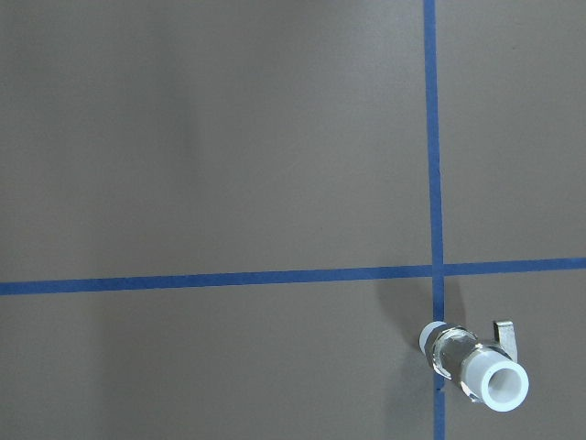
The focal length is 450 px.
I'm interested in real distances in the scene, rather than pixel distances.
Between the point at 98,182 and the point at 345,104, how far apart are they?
0.213m

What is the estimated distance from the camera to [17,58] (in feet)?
1.156

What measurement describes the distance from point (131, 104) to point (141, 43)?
5.1cm

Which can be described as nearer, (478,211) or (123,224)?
(123,224)

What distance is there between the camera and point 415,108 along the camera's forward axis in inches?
15.15

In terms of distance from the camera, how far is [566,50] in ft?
1.303

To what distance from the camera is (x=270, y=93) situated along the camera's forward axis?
373mm

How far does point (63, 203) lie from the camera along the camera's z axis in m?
0.358

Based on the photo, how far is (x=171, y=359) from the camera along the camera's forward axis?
369 millimetres

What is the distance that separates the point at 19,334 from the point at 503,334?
1.246ft

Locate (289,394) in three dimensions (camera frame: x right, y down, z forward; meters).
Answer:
(-0.033, 0.147, 0.379)

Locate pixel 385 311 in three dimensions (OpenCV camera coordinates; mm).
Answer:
(49, 78, 386)

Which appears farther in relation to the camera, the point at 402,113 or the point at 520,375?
the point at 402,113

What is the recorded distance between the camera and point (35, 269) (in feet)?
1.169

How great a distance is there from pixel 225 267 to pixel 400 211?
0.510 ft

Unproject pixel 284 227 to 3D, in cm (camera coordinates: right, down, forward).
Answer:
(-3.7, 0.6, 37.6)

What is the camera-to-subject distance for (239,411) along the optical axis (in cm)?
37.5

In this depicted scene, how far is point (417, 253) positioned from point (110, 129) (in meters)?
0.275

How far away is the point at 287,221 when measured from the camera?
1.234 ft

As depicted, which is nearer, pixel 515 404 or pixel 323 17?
pixel 515 404

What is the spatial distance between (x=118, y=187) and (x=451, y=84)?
29.3 cm
